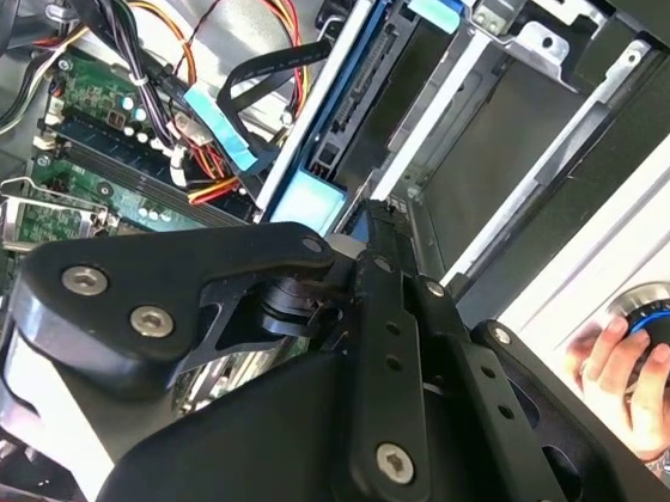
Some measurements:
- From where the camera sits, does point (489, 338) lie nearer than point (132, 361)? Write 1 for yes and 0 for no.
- 0
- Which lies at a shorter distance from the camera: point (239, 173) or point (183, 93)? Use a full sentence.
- In the depth comparison of point (239, 173) and point (183, 93), the closer one is point (239, 173).
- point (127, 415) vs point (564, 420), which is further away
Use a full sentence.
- Of point (127, 415) and point (564, 420), the more distant from the viewpoint is point (564, 420).
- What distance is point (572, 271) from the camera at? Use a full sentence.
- Seen from the camera, point (572, 271) lies at a depth of 14.9 inches.
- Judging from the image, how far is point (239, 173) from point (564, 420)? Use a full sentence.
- As the crow flies, point (239, 173) to point (564, 420) is 4.7 inches.
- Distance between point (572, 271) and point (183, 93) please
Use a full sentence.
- Between point (572, 271) and point (183, 93), the distance is 12.4 inches.
